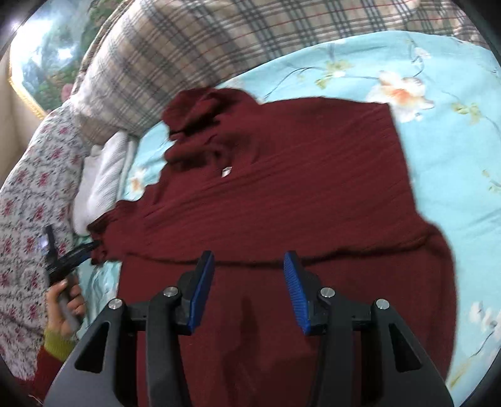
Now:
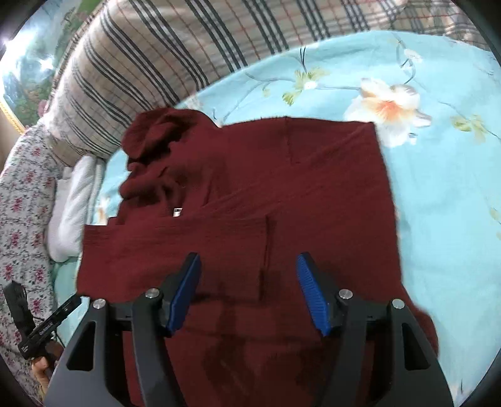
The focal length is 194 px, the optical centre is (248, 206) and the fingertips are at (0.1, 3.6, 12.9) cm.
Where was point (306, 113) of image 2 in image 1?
[337, 95]
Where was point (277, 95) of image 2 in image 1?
[310, 80]
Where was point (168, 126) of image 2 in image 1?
[213, 102]
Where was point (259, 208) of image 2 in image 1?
[295, 168]
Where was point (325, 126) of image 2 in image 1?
[351, 105]
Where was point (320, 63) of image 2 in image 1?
[346, 57]
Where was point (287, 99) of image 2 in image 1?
[320, 83]
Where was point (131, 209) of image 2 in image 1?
[174, 174]
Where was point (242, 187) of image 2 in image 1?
[282, 151]
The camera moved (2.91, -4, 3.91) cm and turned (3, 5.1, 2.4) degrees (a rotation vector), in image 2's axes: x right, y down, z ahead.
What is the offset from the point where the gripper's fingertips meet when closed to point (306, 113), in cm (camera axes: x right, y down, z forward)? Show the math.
Match in image 1: (337, 95)
Lens distortion: too large to triangulate
Depth ≈ 19.1 cm
Right of the camera ≈ 6.4 cm
Down from the camera ≈ -10.3 cm
Offset = (right, down, depth) − fingertips = (6.4, -10.3, 19.1) − (0.1, 3.6, 12.9) = (6.3, -13.9, 6.2) cm
If I closed now, would that point be between the fingertips? no
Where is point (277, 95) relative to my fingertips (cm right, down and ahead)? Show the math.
Match in image 1: (310, 80)
Lens distortion: too large to triangulate
Depth ≈ 22.4 cm
Right of the camera ≈ 3.8 cm
Down from the camera ≈ -14.7 cm
Offset = (right, down, depth) − fingertips = (3.8, -14.7, 22.4) − (0.1, 3.6, 12.9) = (3.7, -18.3, 9.5) cm
If I closed now, would that point be between the fingertips? no
